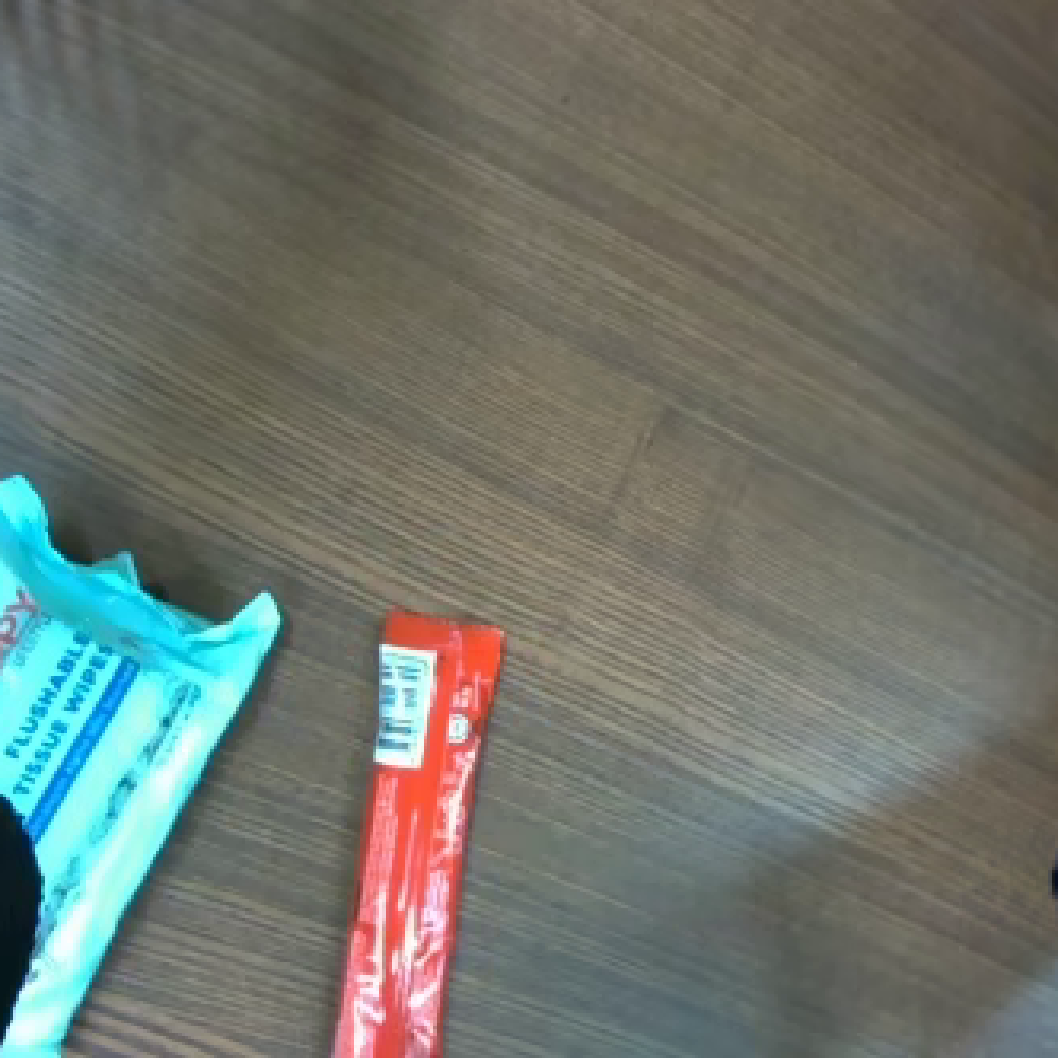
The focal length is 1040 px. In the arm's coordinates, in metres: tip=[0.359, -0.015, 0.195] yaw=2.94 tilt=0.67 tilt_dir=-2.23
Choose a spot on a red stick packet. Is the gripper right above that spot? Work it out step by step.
Red stick packet: pixel (441, 658)
Where the gripper would land: (304, 697)
Offset right in the image ≈ 0.037 m
Offset up in the image ≈ 0.011 m
Image right, in the arm's axes = (cos(yaw), sin(yaw)) = (cos(2.94), sin(2.94)) = (-0.980, 0.200)
Image up, in the arm's axes = (-sin(yaw), cos(yaw)) = (-0.200, -0.980)
Move = offset right × image right + offset up × image up = 0.037 × (-0.980, 0.200) + 0.011 × (-0.200, -0.980) = (-0.038, -0.003) m
Goal = tip + move = (0.359, -0.015) + (-0.038, -0.003) = (0.321, -0.018) m
Distance to move = √((-0.038)² + (-0.003)²) = 0.038 m
Lined up (within 0.02 m)? 0.038 ≥ 0.02, so no
